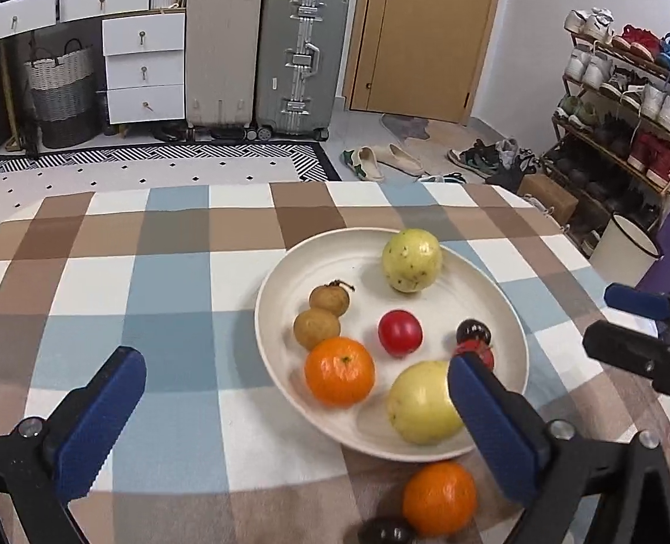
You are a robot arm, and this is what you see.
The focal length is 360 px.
Input: Which one is closer up, the surface at column 304, row 208 or the surface at column 225, row 279? Answer in JSON.
Output: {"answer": "surface at column 225, row 279"}
Input: Can you tell how far the surface at column 369, row 190 is from the camera? In centimetres, please. A rough figure will do. Answer in JSON.
Output: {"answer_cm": 49}
Input: What's the depth to the surface at column 199, row 161? In centimetres, please. A rough figure will do. Answer in JSON.
Output: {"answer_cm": 155}
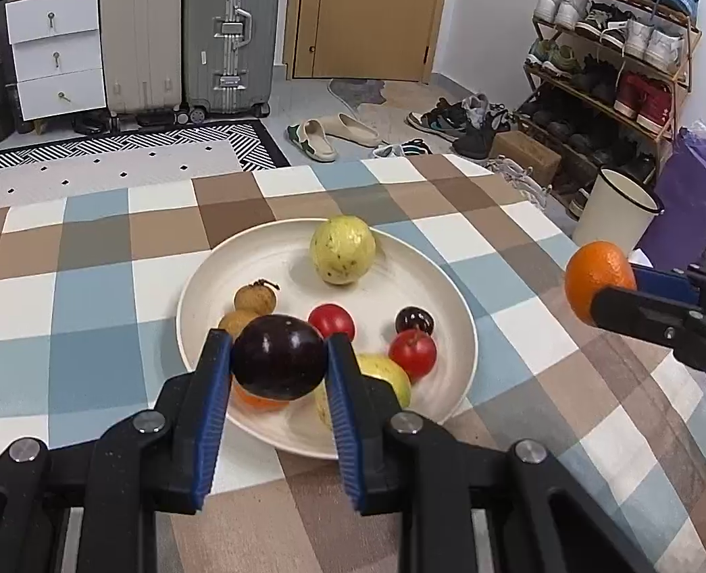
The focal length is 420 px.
Input: Which one is closer up, the surface at column 123, row 38 or the surface at column 154, row 374? Answer in JSON.
Output: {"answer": "surface at column 154, row 374"}
Input: Can you tell how far the surface at column 144, row 49 is from the camera? In centimetres, please. A rough figure will do. Answer in JSON.
Output: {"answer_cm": 136}
Input: What's the depth to the surface at column 204, row 165? In centimetres, please. A rough figure will do. Answer in JSON.
Output: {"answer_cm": 148}
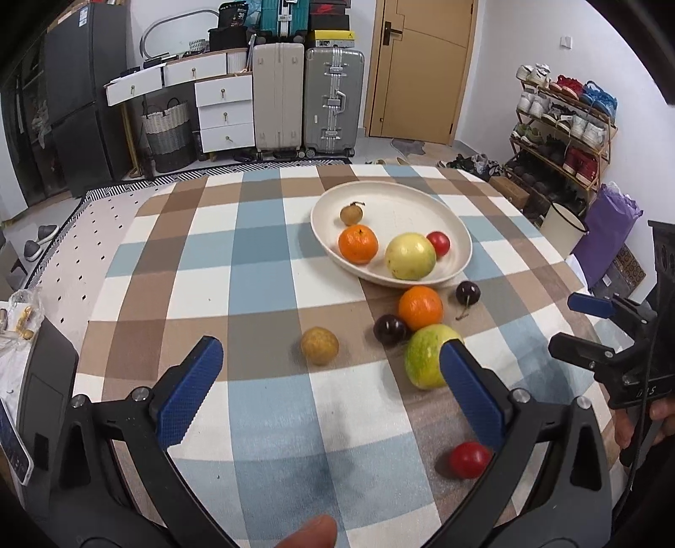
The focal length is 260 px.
Input: Which one is closer up, the surface at column 110, row 201 or the surface at column 403, row 121? Answer in JSON.
Output: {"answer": "surface at column 110, row 201"}
Input: Can you tell how far the surface at column 142, row 371 is from the camera? In centimetres, please. A rough figure will do. Answer in JSON.
Output: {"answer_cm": 20}
Input: What's the depth to the surface at column 541, row 280? In centimetres, please. A rough figure will do. Answer in JSON.
Output: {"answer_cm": 33}
